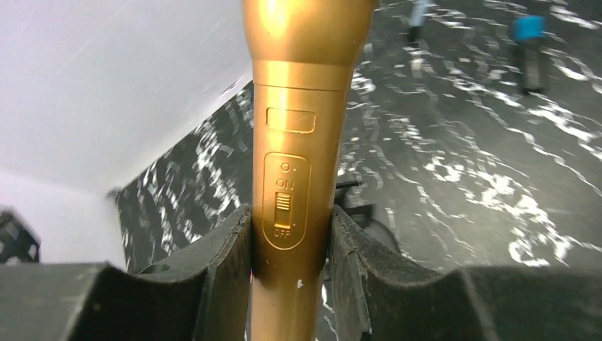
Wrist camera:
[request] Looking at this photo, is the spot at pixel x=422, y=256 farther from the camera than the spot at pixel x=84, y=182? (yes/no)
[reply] no
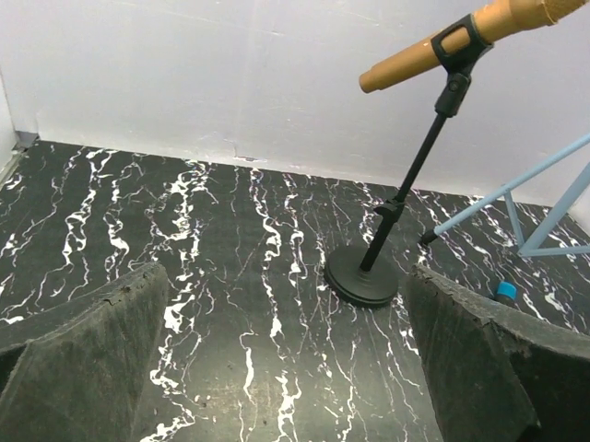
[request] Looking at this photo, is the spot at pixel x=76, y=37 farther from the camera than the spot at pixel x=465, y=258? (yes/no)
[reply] no
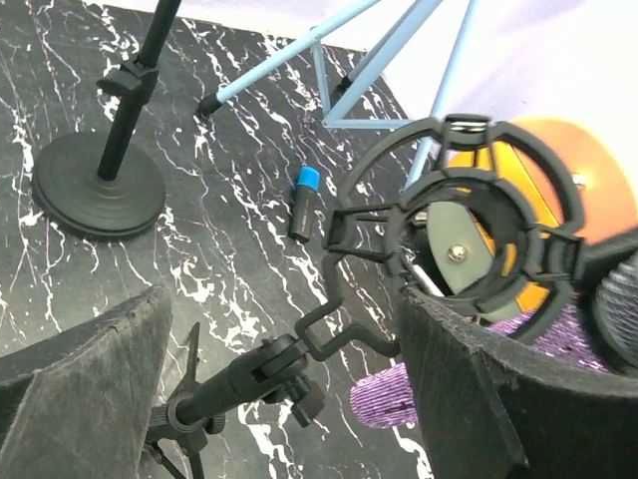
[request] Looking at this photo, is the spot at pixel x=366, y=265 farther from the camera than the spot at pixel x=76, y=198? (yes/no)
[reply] yes
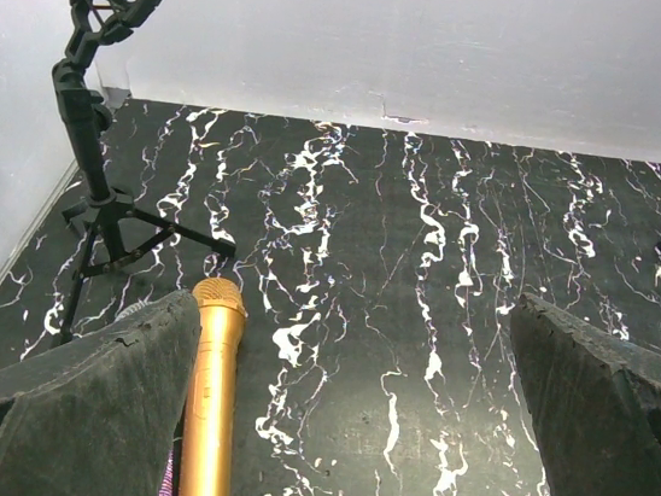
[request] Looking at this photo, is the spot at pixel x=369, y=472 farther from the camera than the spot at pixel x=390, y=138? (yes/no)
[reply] no
